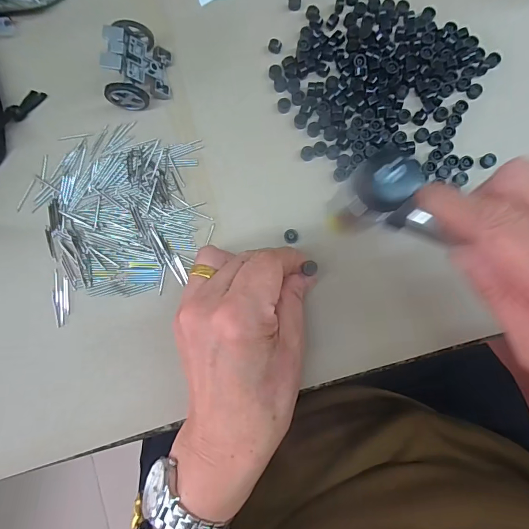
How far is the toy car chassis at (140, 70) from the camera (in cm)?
25.9
